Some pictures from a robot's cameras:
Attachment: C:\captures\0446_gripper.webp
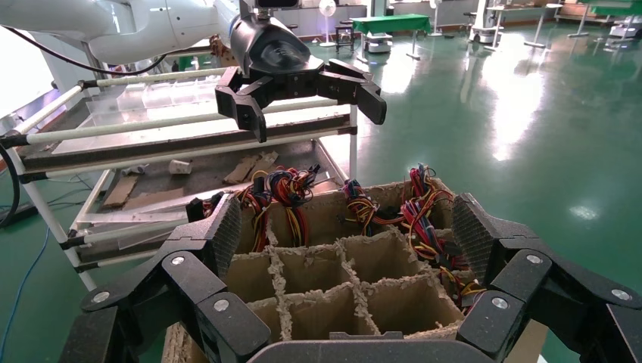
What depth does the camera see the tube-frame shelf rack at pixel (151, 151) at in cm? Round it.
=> About 103 centimeters.
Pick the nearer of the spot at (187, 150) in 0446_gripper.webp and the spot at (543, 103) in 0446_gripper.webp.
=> The spot at (187, 150) in 0446_gripper.webp sits closer.
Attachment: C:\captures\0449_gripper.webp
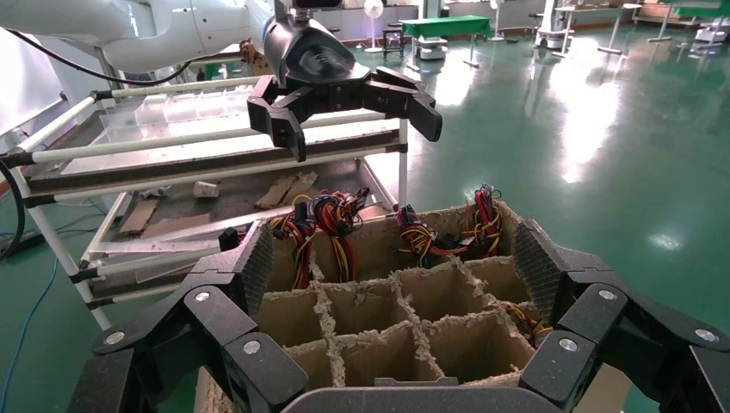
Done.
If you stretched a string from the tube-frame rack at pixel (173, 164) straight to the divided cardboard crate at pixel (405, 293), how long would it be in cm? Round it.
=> Close to 83 centimeters.
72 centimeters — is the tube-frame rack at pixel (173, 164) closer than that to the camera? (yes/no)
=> No.
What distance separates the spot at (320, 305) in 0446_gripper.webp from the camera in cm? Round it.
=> Its depth is about 38 centimeters.
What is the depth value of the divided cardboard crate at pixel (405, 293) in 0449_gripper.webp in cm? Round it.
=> 46 centimeters.
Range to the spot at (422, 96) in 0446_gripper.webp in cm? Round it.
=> It's about 356 centimeters away.
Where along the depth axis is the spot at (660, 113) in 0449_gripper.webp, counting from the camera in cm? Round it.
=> 333 centimeters.
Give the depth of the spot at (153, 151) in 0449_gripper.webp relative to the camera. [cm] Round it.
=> 109 centimeters or so.
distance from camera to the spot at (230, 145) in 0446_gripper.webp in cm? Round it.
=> Approximately 109 centimeters.
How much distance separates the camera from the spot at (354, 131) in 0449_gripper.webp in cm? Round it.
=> About 117 centimeters from the camera.
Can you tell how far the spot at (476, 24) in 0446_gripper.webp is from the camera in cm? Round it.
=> About 544 centimeters from the camera.
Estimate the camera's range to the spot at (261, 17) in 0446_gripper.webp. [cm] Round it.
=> The depth is 36 centimeters.
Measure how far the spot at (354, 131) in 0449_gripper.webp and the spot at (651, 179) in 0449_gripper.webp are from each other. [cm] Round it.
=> That's roughly 223 centimeters.
